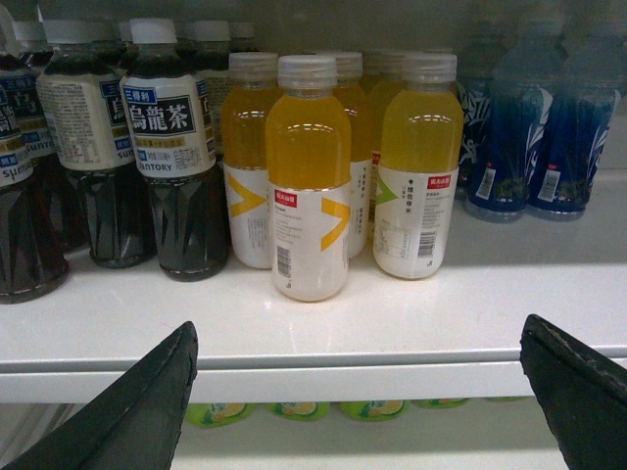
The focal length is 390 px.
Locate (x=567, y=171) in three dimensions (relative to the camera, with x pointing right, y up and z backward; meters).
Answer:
(0.287, 0.083, -0.448)

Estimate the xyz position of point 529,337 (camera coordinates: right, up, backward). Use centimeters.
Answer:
(5.0, -2.3, -9.2)

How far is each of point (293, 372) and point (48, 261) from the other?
0.23 meters

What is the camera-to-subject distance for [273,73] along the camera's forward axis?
11.73 inches

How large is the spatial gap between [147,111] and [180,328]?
0.769 ft

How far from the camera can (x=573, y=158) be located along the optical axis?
1.448ft

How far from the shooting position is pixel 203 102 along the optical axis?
0.963 feet

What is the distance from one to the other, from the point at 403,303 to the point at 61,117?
1.019 feet

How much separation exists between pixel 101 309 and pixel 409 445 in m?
0.37

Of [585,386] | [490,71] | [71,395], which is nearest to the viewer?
[585,386]

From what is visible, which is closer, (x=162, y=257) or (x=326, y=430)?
(x=162, y=257)

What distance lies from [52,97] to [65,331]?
180 mm

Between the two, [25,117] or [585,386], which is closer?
[585,386]

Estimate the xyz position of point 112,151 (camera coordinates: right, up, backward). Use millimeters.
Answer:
(-172, 76, -317)

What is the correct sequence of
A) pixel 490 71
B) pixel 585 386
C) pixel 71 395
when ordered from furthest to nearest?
pixel 490 71
pixel 71 395
pixel 585 386

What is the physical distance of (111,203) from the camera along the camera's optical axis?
337 mm

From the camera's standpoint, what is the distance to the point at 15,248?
30.4 centimetres

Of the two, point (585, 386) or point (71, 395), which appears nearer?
point (585, 386)

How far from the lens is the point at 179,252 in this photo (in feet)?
1.10

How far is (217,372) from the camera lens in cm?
27.0

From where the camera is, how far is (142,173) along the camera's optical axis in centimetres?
31.0

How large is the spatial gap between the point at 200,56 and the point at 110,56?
2.76 inches

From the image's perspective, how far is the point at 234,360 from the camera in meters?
0.27
